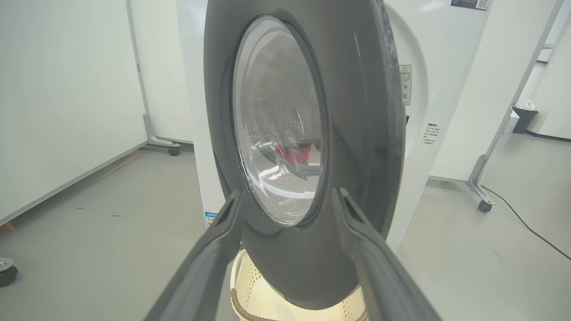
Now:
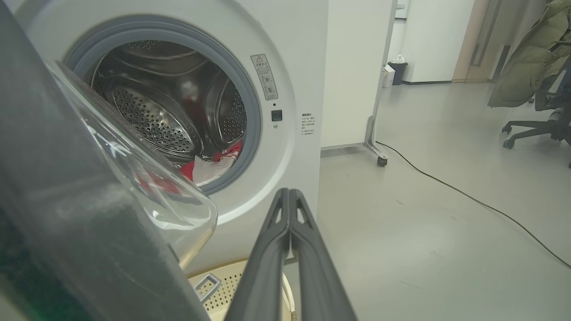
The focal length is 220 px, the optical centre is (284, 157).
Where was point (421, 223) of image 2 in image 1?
[520, 284]
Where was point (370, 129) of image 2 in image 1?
[478, 168]
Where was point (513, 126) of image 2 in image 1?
out of view
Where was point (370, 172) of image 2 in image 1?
[468, 214]
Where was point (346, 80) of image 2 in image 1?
[463, 111]
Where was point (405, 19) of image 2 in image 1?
[545, 63]
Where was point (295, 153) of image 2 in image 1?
[410, 158]
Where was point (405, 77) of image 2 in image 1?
[531, 127]
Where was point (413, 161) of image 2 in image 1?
[524, 219]
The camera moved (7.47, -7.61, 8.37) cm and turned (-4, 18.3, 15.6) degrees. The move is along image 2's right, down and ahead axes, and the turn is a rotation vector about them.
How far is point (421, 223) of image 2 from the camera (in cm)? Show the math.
Match in image 1: (520, 284)
Lens distortion: too large to triangulate
Estimated depth ≈ 77.1 cm
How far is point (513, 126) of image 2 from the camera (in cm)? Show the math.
Match in image 1: out of view, so can't triangulate
Estimated depth ≈ 153.6 cm
